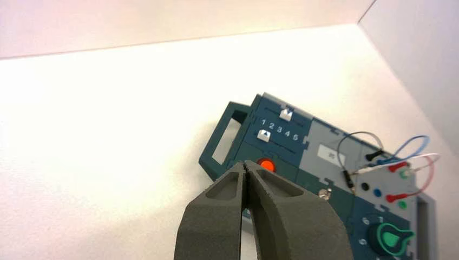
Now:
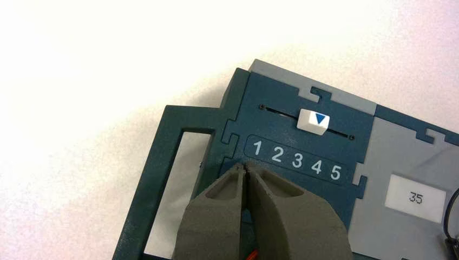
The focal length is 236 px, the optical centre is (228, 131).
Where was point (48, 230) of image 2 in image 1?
[150, 163]
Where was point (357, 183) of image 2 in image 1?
[304, 143]
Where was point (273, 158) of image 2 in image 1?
[270, 127]
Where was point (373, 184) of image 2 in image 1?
[311, 145]
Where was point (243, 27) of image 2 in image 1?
[256, 88]
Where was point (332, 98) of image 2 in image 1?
[294, 110]
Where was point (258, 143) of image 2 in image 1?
[264, 120]
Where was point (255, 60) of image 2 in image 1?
[264, 92]
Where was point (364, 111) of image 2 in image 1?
[307, 118]
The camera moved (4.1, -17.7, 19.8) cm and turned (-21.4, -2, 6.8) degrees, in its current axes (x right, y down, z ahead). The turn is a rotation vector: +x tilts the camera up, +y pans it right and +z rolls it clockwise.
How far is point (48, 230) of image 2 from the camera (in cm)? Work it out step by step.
Same point in image 1: (150, 163)
Lens distortion: small
Corrected for the turn = (150, 163) rotated by (21.4, 2, -6.8) degrees = (157, 83)
Disparity in y = 83 - 230 = -147 px
Pixels from centre = 83 - 131 = -48 px
Depth = (focal length × move down - pixels from centre × move ahead) / disparity = (236 × (-17.7) - (-48) × 19.8) / (-147) = (-4177.2 - (-950.4)) / (-147) = -3226.8 / (-147) = 22.0 cm
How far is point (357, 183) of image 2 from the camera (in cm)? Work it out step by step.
Same point in image 1: (304, 143)
Lens distortion: small
Corrected for the turn = (304, 143) rotated by (21.4, 2, -6.8) degrees = (314, 41)
Disparity in y = 41 - 183 = -142 px
Pixels from centre = 41 - 131 = -90 px
Depth = (focal length × move down - pixels from centre × move ahead) / disparity = (236 × (-17.7) - (-90) × 19.8) / (-142) = (-4177.2 - (-1782)) / (-142) = -2395.2 / (-142) = 16.9 cm
